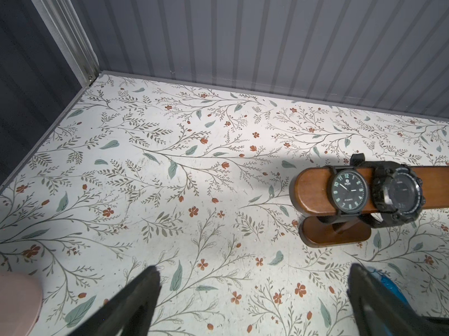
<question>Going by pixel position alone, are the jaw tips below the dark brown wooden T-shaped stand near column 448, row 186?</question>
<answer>Yes.</answer>
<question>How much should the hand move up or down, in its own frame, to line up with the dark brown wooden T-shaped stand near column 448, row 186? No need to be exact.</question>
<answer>It's 3 cm down in the gripper's frame.</answer>
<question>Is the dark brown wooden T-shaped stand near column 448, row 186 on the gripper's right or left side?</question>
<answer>Looks like right.</answer>
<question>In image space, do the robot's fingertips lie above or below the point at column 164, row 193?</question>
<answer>In the picture, the robot's fingertips are below the point at column 164, row 193.</answer>
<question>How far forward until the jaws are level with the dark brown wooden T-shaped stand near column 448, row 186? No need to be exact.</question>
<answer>It's 12 cm.</answer>
